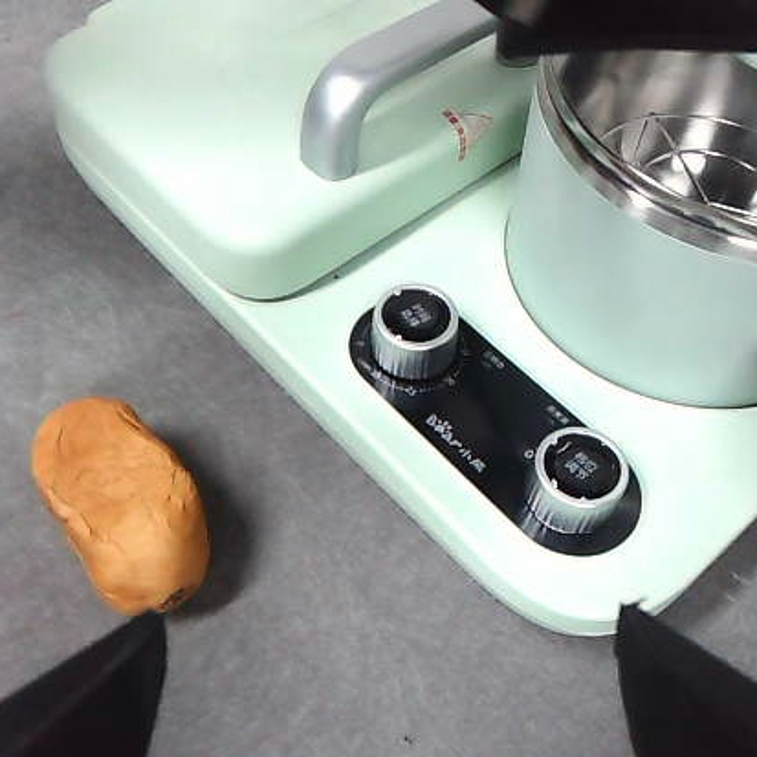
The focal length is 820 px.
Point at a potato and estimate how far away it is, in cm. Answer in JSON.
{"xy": [121, 493], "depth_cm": 30.5}
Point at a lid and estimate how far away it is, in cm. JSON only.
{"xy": [735, 118], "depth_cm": 33.5}
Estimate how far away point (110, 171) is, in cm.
36.3
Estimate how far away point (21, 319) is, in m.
0.401
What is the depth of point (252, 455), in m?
0.368
